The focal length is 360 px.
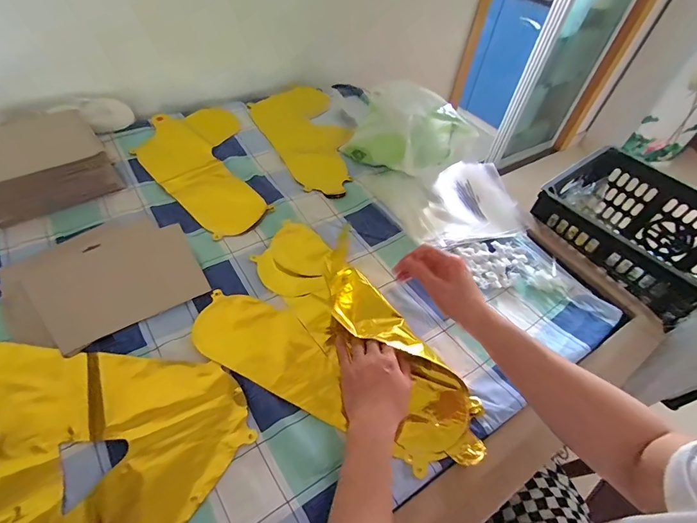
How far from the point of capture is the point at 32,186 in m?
0.575

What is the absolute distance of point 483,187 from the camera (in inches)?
29.19

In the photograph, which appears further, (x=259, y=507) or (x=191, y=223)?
(x=191, y=223)

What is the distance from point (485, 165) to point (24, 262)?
2.768ft

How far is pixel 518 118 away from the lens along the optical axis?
79.12 inches

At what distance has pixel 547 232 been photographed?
2.289 ft

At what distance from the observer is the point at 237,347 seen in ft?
1.531

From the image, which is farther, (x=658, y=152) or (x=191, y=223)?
(x=658, y=152)

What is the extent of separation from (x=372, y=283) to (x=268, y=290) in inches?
6.30

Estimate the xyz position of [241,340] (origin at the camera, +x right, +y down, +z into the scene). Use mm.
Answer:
(-140, 103, 474)

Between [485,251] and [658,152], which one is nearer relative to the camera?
[485,251]

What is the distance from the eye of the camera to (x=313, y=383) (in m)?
0.455

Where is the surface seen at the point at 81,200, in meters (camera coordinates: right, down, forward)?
(-0.450, -0.103, 0.610)

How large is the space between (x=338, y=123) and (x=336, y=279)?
0.478m

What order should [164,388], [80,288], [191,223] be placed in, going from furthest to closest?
[191,223]
[80,288]
[164,388]

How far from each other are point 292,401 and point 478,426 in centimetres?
22.9

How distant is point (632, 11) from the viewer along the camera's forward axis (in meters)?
1.824

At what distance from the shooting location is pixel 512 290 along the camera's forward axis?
1.929 feet

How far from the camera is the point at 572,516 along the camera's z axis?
0.533 meters

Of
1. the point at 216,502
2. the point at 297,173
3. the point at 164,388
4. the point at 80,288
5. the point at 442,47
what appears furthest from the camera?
the point at 442,47

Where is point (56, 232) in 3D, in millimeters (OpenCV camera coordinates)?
(-466, -46, 578)

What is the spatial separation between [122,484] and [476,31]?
1.593 metres

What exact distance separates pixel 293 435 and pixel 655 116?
268.1 centimetres
